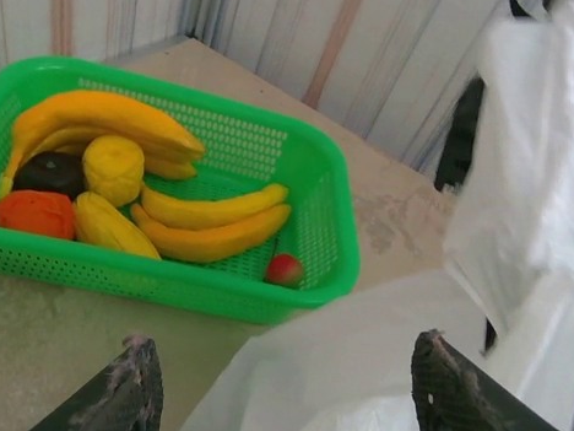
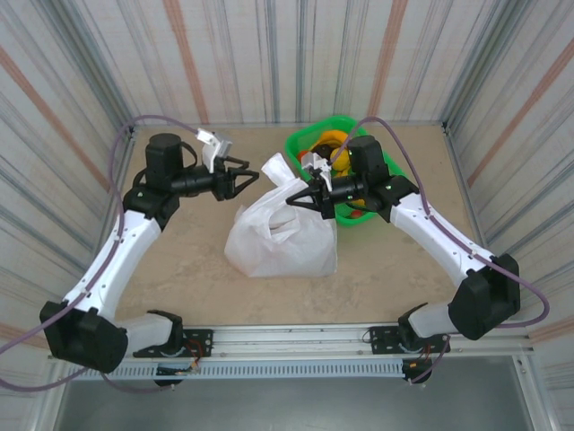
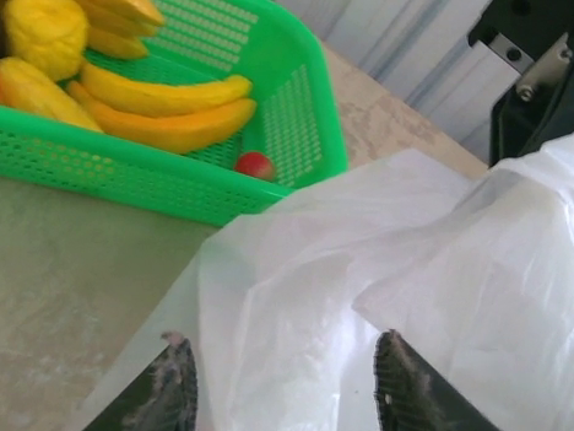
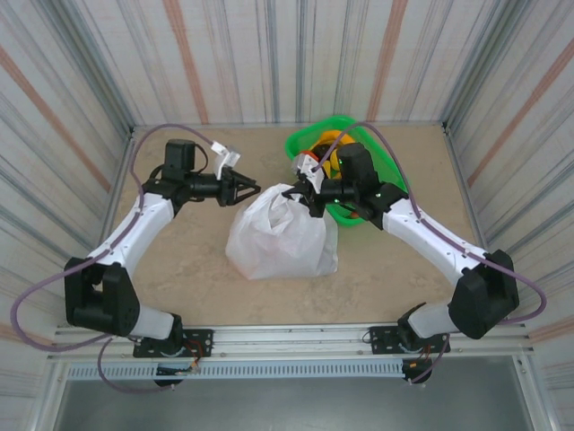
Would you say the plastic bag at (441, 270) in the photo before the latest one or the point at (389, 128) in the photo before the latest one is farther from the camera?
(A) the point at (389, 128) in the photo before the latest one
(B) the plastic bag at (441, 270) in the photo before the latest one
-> A
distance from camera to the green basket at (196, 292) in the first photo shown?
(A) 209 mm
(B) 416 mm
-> B
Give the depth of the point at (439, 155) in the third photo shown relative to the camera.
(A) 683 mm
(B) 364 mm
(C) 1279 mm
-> A
